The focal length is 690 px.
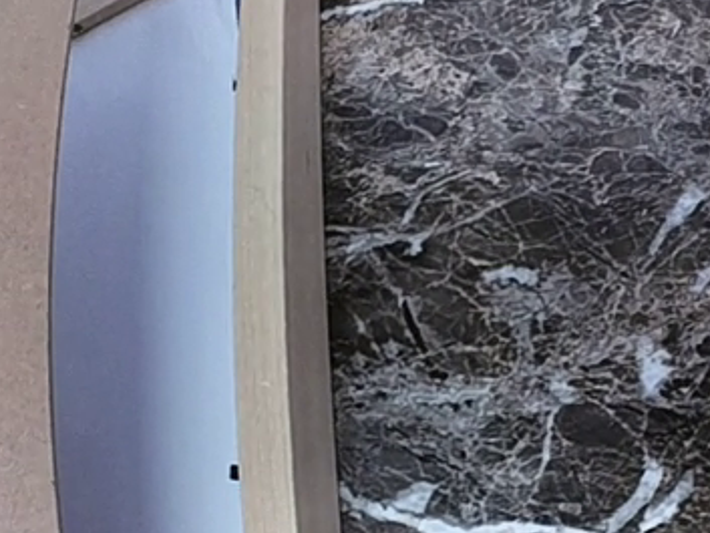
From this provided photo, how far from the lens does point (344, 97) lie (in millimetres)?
229

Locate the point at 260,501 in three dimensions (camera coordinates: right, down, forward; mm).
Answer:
(-27, 63, 179)

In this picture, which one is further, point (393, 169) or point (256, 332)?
point (393, 169)

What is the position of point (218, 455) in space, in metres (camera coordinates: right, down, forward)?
(-0.042, 0.056, 0.200)

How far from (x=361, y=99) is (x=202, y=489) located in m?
0.14

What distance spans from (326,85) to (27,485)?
15.8cm

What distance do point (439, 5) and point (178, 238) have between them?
11.7cm

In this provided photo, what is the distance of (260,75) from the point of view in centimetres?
21.4

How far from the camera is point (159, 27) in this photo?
0.843 feet

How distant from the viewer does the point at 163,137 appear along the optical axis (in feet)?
0.79

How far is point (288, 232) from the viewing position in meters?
0.20

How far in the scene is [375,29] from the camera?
0.23 meters

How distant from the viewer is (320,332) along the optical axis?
20.4 centimetres

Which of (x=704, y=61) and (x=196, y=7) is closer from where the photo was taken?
(x=704, y=61)

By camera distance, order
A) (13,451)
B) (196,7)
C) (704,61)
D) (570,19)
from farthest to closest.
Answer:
1. (196,7)
2. (570,19)
3. (704,61)
4. (13,451)

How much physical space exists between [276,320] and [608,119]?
0.360 ft

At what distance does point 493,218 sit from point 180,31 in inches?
5.64

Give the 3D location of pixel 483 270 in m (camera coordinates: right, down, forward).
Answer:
(0.036, 0.001, 0.192)

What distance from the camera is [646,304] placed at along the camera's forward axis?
16.9 cm

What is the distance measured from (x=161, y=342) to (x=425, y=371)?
88mm

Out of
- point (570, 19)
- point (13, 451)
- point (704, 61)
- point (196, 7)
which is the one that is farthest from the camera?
point (196, 7)

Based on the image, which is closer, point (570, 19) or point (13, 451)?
point (13, 451)

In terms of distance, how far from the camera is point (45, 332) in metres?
0.16
